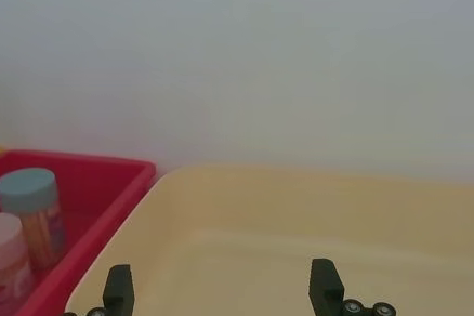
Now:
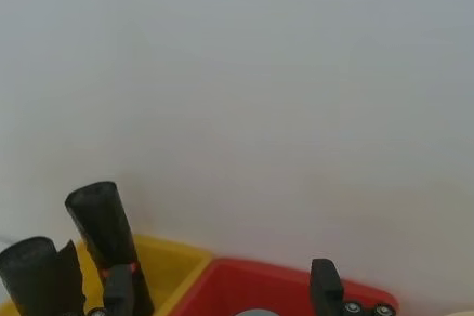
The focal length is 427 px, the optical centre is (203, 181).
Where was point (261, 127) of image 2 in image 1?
[41, 10]
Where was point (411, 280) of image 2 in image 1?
[167, 149]
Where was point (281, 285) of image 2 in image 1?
[65, 165]
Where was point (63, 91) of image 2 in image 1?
out of view
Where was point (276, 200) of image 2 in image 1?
[59, 84]
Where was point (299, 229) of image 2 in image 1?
[79, 112]
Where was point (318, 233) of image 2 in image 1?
[95, 114]
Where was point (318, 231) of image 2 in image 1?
[95, 111]
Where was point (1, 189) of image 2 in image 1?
out of view
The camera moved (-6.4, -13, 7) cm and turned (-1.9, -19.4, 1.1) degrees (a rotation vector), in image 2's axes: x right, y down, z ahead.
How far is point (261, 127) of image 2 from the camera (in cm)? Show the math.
Same point in image 1: (41, 10)
Lens distortion: small
Corrected for the turn = (41, 10) rotated by (1.9, 19.4, -1.1) degrees = (189, 7)
Shift in y = 7 - 127 = -120 px
Pixels from centre = 7 - 181 = -174 px
Depth = (focal length * move down - pixels from centre * move ahead) / shift = (427 * (-13) - (-174) * 7) / (-120) = (-5551 - (-1218)) / (-120) = -4333 / (-120) = 36.1 cm
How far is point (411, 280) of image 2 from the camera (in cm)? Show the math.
Same point in image 1: (167, 149)
Lens distortion: small
Corrected for the turn = (167, 149) rotated by (1.9, 19.4, -1.1) degrees = (313, 133)
Shift in y = 133 - 280 = -147 px
Pixels from centre = 133 - 181 = -48 px
Depth = (focal length * move down - pixels from centre * move ahead) / shift = (427 * (-13) - (-48) * 7) / (-147) = (-5551 - (-336)) / (-147) = -5215 / (-147) = 35.5 cm
